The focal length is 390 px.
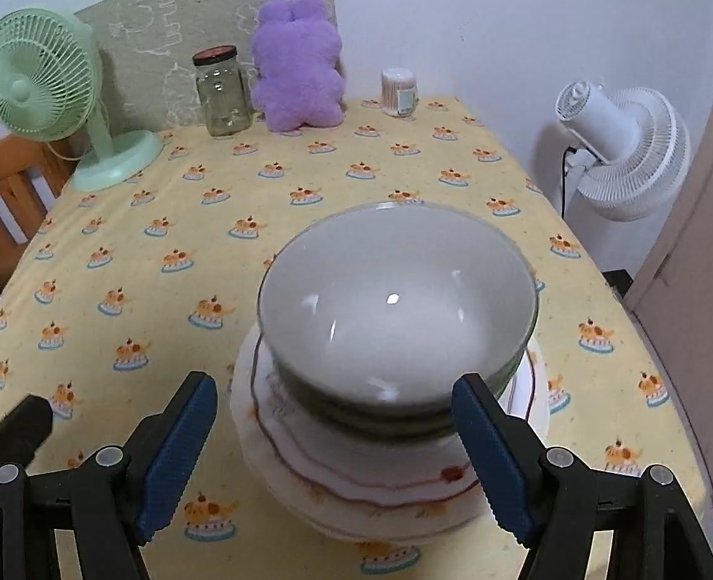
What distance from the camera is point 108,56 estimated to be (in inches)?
18.86

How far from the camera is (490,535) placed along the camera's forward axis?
20.0 cm

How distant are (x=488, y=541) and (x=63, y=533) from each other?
30.6 centimetres

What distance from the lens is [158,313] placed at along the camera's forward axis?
327mm

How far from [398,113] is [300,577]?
61.4 cm

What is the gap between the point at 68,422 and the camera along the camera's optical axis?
0.814 ft

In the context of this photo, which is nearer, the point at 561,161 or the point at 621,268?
the point at 561,161

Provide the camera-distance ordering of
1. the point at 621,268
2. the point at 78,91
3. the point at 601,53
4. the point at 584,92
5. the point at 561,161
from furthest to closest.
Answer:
the point at 621,268 > the point at 561,161 > the point at 601,53 > the point at 584,92 > the point at 78,91

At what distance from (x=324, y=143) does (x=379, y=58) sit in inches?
8.88

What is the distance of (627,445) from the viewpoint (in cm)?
22.9

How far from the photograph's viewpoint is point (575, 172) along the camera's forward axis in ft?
2.082

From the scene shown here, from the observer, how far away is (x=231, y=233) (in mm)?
400

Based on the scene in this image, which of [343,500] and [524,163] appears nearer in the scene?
[343,500]

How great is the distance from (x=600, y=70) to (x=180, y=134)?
879mm

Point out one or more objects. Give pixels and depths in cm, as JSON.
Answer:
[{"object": "white floor fan", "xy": [623, 149], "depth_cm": 54.9}]

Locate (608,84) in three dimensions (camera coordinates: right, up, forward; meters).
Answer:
(0.587, 0.460, 0.650)

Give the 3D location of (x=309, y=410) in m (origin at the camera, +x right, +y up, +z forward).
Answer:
(-0.019, -0.051, 0.155)

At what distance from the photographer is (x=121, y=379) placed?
281 millimetres
